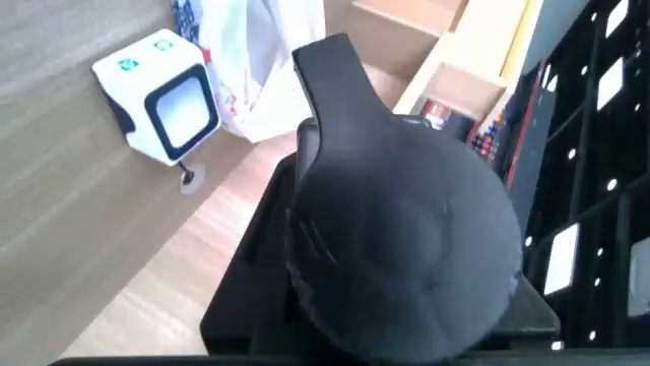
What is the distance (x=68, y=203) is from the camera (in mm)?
365

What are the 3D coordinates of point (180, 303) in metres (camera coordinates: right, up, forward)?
(-0.210, -0.177, 0.479)

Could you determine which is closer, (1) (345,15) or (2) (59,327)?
(2) (59,327)

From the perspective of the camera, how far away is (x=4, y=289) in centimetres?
34.5

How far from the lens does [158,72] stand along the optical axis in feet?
1.056

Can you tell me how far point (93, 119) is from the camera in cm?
34.3

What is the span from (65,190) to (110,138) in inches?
2.82

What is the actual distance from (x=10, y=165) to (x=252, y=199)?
331 mm

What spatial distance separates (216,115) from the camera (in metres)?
0.417

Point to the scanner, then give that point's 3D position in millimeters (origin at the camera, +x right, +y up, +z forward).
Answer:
[163, 107], at (-167, 78, 340)

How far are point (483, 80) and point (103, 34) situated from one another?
0.777m

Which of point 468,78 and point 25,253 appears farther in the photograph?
point 468,78

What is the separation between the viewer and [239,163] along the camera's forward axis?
2.063 feet

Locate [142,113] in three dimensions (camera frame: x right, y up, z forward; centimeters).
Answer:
(-18.2, 6.9, 32.8)

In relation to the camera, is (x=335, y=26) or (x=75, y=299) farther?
(x=335, y=26)

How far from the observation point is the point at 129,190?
440 mm

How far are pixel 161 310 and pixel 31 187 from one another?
245mm

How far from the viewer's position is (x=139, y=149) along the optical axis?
389 mm
